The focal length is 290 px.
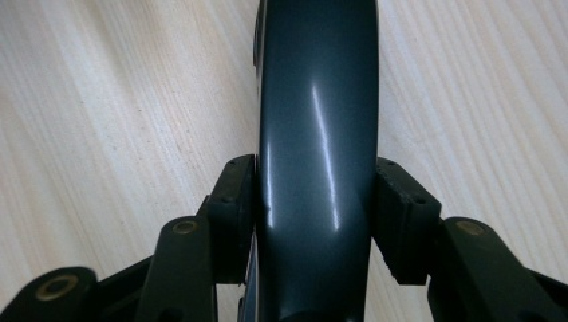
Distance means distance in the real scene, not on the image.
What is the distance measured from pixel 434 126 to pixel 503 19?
0.073 meters

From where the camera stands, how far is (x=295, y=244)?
0.269 feet

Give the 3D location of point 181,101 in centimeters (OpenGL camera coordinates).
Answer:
(-5.6, 3.3, -16.0)

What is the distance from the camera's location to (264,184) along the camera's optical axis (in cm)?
8.4

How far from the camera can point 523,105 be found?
16.8 cm

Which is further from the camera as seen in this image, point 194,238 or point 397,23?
point 397,23

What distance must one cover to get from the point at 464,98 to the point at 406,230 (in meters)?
0.131

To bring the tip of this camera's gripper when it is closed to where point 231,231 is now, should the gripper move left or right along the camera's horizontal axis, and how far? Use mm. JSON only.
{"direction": "left", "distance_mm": 22}

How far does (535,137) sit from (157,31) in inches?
8.82

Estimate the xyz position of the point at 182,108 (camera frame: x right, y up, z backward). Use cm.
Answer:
(-5.6, 2.9, -16.0)

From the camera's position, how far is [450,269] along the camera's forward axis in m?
0.061

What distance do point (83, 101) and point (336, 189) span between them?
15.1cm

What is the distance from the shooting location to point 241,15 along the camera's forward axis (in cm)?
16.0

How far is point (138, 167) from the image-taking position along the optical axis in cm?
16.1

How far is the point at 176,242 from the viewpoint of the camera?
6.4 cm

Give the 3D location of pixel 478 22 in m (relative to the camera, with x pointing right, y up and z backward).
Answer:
(0.112, 0.079, -0.166)

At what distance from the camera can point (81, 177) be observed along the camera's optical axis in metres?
0.160

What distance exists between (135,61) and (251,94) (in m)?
0.066

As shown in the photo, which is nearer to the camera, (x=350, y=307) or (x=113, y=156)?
(x=350, y=307)

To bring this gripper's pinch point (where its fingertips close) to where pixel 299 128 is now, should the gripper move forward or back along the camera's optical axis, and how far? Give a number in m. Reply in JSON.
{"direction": "back", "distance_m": 0.029}

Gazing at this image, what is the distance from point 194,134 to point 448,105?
0.145m

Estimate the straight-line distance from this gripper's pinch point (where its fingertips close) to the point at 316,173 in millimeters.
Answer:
29

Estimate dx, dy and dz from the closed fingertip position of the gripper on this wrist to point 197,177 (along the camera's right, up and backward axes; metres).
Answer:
(-0.057, -0.003, -0.049)

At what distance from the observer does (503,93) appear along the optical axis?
16.7cm

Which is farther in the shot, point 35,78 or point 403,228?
point 35,78
